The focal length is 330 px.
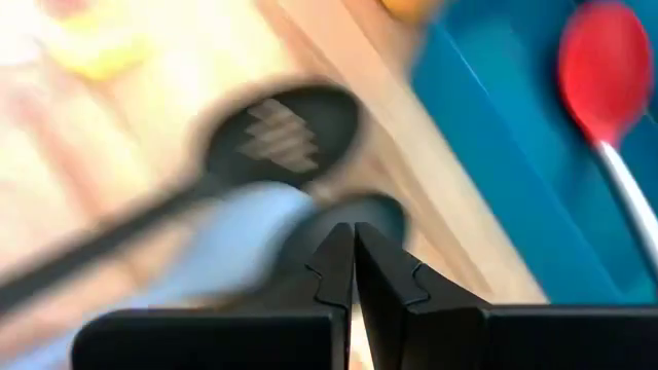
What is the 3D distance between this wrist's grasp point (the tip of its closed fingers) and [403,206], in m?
0.13

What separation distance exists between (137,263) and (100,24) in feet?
0.52

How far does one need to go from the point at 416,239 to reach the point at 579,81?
17.3 centimetres

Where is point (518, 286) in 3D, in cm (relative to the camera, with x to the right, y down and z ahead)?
(13.7, 7.4, 23.8)

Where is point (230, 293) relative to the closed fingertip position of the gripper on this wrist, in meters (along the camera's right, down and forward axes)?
(-0.067, 0.047, 0.088)

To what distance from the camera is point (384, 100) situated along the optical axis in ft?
0.79

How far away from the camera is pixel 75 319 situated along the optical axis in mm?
192

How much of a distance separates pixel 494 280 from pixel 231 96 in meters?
0.22

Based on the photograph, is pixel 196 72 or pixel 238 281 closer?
pixel 238 281

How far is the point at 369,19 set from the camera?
0.817ft

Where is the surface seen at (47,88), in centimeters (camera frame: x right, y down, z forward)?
(-17.4, -5.9, 20.7)

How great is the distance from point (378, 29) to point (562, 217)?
0.573 ft

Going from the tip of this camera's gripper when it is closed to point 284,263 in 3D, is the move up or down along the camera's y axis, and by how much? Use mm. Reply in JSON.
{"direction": "down", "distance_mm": 30}

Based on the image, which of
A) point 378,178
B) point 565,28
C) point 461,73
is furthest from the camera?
point 565,28

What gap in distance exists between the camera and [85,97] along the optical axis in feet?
0.69

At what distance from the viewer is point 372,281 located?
8.2 centimetres

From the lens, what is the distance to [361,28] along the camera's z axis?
0.810ft

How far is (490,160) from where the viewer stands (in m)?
0.21

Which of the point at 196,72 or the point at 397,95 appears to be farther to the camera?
the point at 397,95

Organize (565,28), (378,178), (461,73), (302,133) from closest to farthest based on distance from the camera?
(461,73), (302,133), (378,178), (565,28)

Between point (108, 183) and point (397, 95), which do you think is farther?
point (397, 95)

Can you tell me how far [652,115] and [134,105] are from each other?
39.6 cm

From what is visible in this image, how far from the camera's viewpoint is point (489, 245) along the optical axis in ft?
0.78

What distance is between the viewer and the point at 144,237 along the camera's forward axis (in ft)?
0.67

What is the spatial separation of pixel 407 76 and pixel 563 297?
18.6cm

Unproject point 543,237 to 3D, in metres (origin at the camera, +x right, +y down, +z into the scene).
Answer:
(0.135, 0.034, 0.206)

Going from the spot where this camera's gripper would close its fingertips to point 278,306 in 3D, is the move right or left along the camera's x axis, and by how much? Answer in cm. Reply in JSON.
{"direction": "left", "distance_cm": 1.9}
